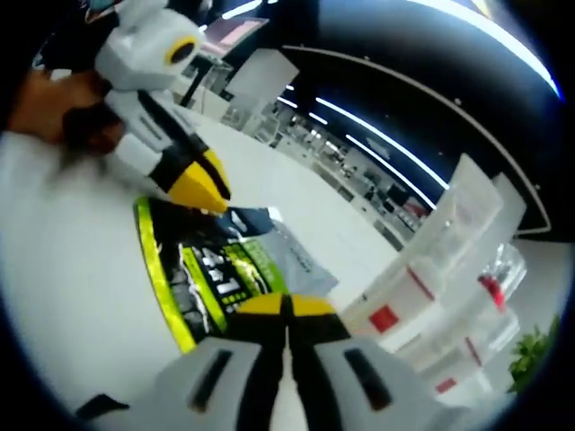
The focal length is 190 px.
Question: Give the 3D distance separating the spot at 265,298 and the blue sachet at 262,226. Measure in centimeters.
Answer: ~9.5 cm

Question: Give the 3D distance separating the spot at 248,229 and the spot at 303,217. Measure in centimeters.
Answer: ~15.3 cm

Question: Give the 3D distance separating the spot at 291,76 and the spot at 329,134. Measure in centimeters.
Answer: ~209.2 cm

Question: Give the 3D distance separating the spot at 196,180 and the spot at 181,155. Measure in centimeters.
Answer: ~2.2 cm

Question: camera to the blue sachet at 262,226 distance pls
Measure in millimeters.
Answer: Depth: 191 mm.

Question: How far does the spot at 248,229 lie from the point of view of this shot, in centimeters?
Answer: About 17.3 cm from the camera.

